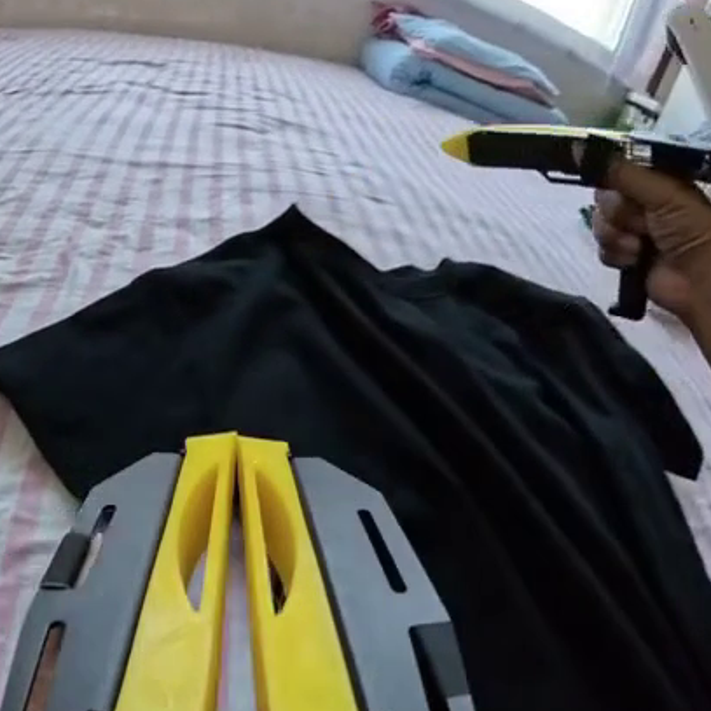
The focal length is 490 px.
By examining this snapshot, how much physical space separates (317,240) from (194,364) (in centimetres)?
22.5

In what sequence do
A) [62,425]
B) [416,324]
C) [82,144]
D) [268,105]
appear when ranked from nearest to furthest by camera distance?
[62,425], [416,324], [82,144], [268,105]

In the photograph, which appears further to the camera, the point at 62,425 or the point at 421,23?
the point at 421,23

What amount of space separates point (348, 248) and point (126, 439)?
33.6 cm

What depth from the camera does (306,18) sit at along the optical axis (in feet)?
5.879

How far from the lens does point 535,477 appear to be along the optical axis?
15.30 inches

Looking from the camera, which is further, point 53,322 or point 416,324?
point 416,324

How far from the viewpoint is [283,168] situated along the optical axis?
763 mm

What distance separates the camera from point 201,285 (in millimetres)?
426

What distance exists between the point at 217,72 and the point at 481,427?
121.3 centimetres

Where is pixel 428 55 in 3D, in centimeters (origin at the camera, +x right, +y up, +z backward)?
(29.0, 99.5, -152.8)

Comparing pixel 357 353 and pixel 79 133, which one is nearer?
pixel 357 353

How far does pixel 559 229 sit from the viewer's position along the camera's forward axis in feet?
3.331

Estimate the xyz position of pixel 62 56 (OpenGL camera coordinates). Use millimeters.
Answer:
(-739, 877, -1088)

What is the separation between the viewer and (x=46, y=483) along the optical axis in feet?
0.855

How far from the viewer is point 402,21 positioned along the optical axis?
67.10 inches

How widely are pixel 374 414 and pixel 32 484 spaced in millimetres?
249

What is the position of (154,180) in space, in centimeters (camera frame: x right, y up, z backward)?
(-26.2, 25.0, -62.5)

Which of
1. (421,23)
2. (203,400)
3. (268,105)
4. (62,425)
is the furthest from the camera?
(421,23)

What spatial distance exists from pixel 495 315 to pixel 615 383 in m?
0.155

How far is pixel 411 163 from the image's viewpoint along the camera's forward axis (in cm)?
99.6

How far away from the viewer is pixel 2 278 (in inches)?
15.36

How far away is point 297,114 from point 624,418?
0.886 meters
